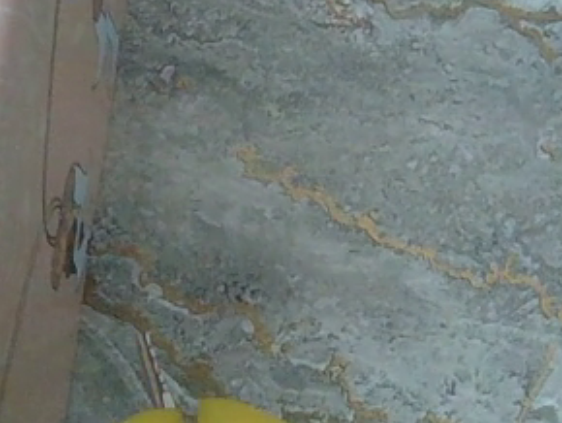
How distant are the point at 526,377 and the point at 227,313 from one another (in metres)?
0.061

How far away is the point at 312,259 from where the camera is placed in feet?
0.521

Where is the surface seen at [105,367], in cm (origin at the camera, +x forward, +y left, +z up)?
(15.4, 3.6, -3.2)

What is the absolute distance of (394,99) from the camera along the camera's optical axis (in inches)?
6.38

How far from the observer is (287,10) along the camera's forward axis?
0.529 feet

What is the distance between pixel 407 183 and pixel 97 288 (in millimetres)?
68

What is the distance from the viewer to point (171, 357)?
15.5 centimetres

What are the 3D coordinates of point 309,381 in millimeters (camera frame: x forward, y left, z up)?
(157, -5, -34)

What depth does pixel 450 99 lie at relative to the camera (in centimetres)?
16.3

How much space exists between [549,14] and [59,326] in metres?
0.119

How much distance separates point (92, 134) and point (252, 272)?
0.143 ft

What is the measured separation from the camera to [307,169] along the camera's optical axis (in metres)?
0.160

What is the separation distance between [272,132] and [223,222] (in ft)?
0.070

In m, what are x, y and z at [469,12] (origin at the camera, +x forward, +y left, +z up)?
(0.165, -0.040, 0.042)

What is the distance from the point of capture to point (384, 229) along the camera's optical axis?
6.31 inches

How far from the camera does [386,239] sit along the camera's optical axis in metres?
0.160

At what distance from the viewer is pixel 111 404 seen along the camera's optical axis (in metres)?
0.154
